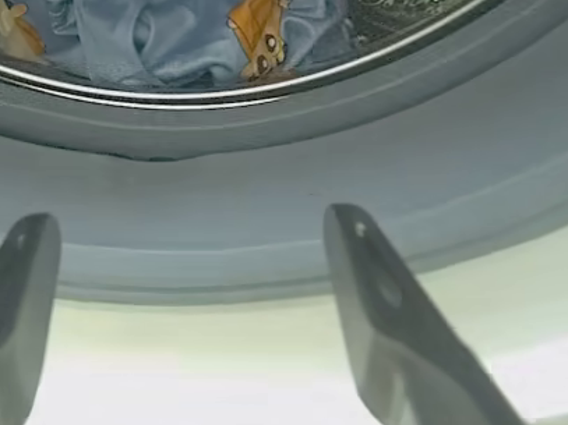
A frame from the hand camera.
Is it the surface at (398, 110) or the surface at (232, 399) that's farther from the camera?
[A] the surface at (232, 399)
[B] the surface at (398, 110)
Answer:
A
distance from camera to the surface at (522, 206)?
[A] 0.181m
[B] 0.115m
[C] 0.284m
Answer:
A
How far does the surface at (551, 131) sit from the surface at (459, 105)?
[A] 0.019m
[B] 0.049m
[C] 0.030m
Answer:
C
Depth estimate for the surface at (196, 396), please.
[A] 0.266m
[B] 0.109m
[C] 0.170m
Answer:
A
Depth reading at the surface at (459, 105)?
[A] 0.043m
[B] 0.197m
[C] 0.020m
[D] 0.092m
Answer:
B
